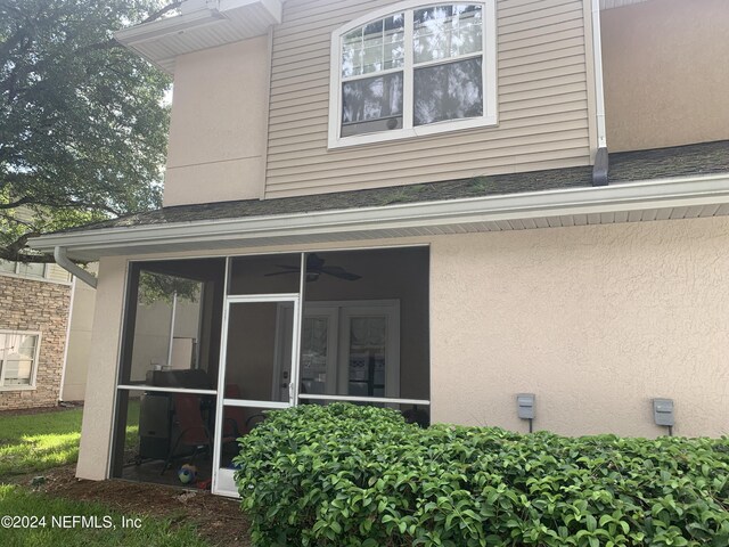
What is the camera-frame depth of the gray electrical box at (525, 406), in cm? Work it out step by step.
Edge pixels: (525, 393), (525, 420)
Physical size across the line of sight ≈ 23.3 cm
Size in the image = 420 − 393 = 27 px
Focal length ≈ 520 px
Depth = focal length × physical size / size in the image = 520 × 23.3 / 27 = 448.7 cm
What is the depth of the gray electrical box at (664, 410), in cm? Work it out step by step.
Edge pixels: (663, 398), (663, 426)
Physical size across the line of sight ≈ 23.0 cm
Size in the image = 426 − 398 = 28 px
Depth = focal length × physical size / size in the image = 520 × 23.0 / 28 = 427.1 cm
